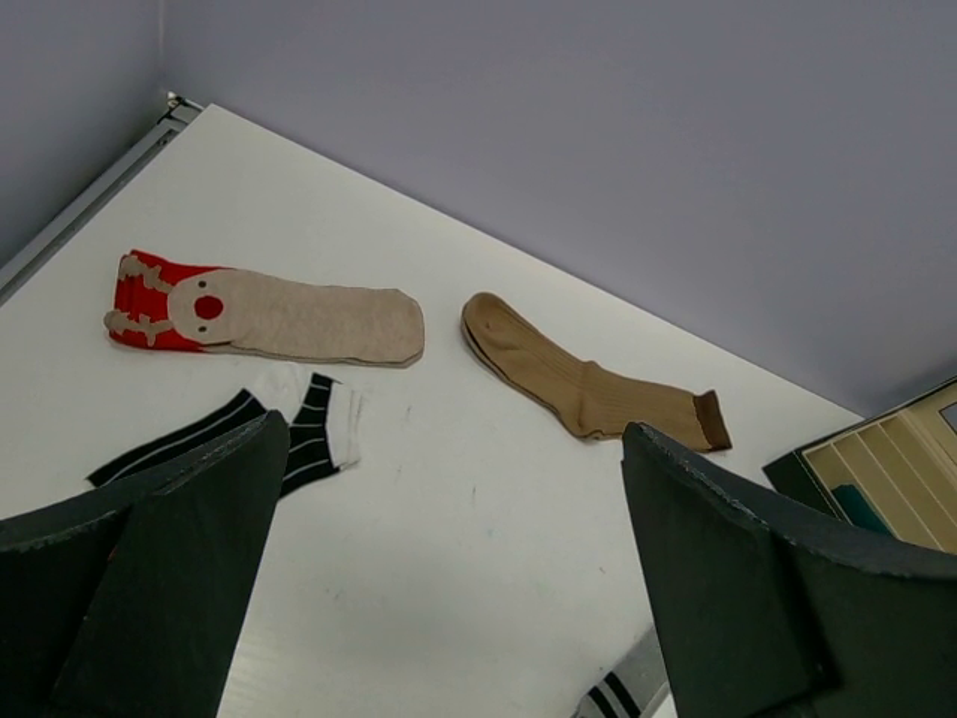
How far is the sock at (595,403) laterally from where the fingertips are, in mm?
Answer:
right by 120 millimeters
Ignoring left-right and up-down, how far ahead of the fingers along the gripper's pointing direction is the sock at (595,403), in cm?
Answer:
25.7 centimeters
